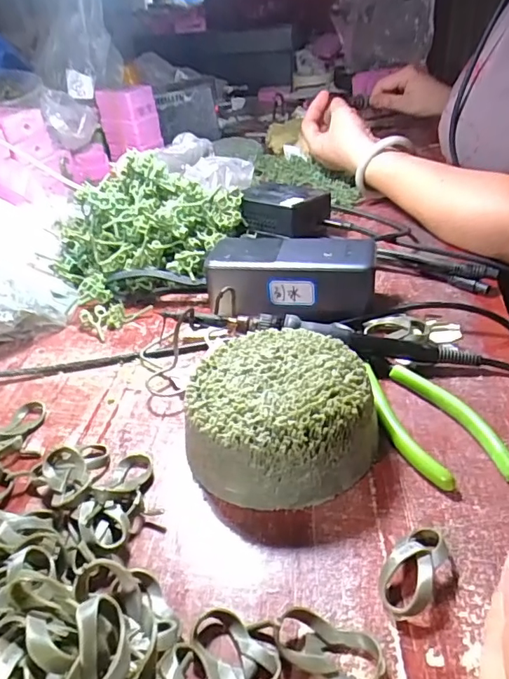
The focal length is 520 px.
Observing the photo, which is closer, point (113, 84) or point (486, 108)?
point (486, 108)

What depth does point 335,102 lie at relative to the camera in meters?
0.596

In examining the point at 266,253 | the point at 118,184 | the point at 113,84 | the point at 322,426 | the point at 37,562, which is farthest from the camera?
the point at 113,84

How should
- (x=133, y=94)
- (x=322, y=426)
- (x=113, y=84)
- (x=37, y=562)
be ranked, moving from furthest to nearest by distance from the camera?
(x=113, y=84), (x=133, y=94), (x=322, y=426), (x=37, y=562)

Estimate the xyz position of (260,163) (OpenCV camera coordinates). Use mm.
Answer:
(8, -240, 710)

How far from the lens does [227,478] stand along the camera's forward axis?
0.268 metres

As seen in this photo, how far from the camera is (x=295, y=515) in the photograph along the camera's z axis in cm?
26.5

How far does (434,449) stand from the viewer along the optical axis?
293 millimetres

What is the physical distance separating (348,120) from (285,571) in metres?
0.498

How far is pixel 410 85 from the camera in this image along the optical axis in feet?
2.443

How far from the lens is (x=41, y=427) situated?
33.6cm

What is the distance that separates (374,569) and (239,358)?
0.131 meters

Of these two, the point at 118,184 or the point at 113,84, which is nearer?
the point at 118,184

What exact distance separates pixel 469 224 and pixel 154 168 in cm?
28.3

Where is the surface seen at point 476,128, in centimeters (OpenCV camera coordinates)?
(21.6, -20.5, 50.5)

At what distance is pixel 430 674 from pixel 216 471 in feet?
0.417

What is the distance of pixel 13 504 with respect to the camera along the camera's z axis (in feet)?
0.938

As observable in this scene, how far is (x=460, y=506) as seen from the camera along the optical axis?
0.854 feet

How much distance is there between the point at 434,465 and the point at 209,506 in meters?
0.120

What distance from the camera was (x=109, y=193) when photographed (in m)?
0.466

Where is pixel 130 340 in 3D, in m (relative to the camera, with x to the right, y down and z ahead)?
(-0.099, 0.001, 0.413)

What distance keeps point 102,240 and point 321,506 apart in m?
0.312
